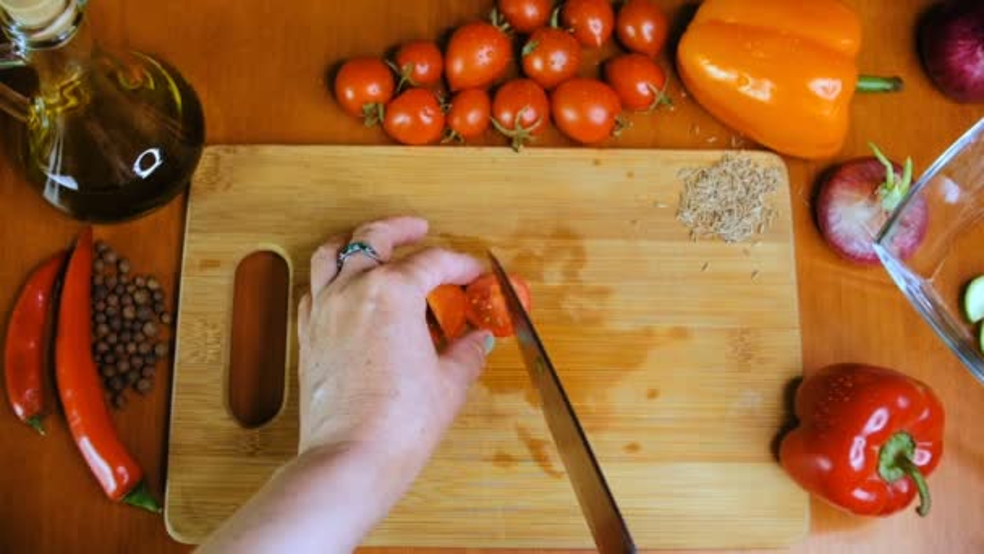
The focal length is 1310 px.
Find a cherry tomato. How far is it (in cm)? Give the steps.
Location: (520, 110)
Edge pixels: (517, 149), (523, 80)
Span in the image = √((523 − 517)² + (149 − 80)²) = 69 px
Real span ≈ 3.6 cm
Depth = focal length × real span ÷ span in the image = 1310 × 3.6 ÷ 69 = 68.3 cm
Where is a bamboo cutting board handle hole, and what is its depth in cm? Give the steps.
Location: (258, 339)
Edge pixels: (253, 428), (264, 250)
Span in the image = √((264 − 253)² + (428 − 250)²) = 178 px
Real span ≈ 9.1 cm
Depth = focal length × real span ÷ span in the image = 1310 × 9.1 ÷ 178 = 67.0 cm
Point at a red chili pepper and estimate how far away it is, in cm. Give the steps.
Location: (91, 389)
Edge pixels: (81, 234), (117, 499)
Span in the image = √((117 − 81)² + (499 − 234)²) = 267 px
Real span ≈ 13.2 cm
Depth = focal length × real span ÷ span in the image = 1310 × 13.2 ÷ 267 = 64.8 cm
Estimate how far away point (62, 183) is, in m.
0.63
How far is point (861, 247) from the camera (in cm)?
66.8
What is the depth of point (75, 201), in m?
0.64
